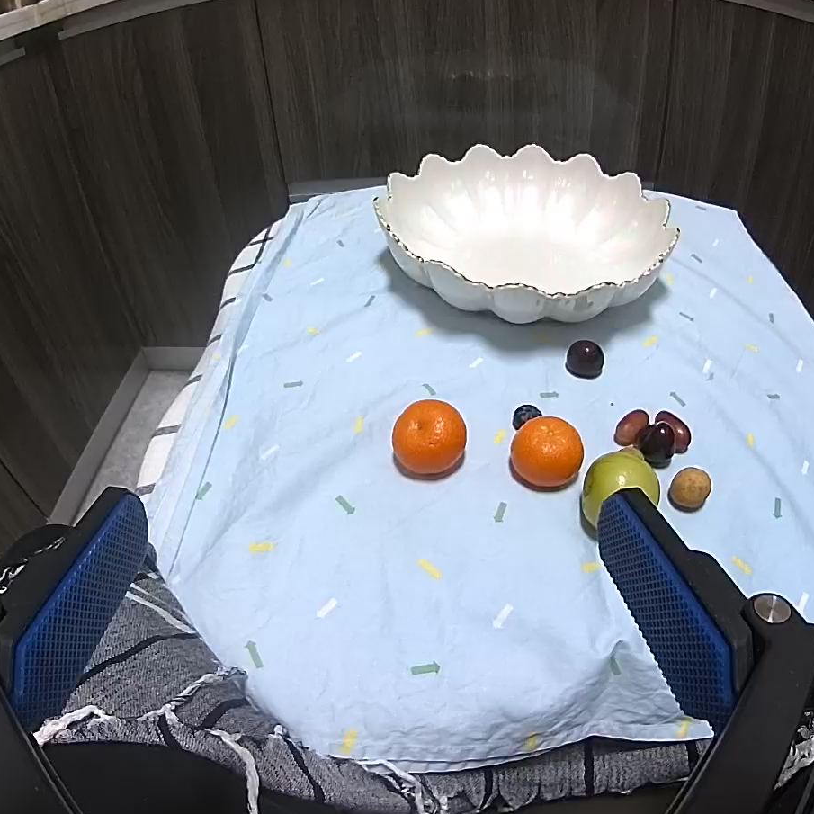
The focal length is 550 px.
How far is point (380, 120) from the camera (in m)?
0.762
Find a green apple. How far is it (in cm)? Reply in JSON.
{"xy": [621, 469], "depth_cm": 28.2}
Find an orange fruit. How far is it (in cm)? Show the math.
Pixel: (431, 432)
Edge pixels: (429, 399), (429, 475)
Size in pixels = 475 − 399 = 76 px
Actual size ≈ 4.7 cm
Depth = focal length × actual size / size in pixels = 550 × 4.7 / 76 = 34.0 cm
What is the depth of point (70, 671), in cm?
6.8
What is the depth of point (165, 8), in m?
0.666
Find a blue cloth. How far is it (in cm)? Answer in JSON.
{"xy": [411, 622], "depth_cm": 26.5}
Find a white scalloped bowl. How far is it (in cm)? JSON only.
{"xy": [525, 237], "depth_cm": 56.1}
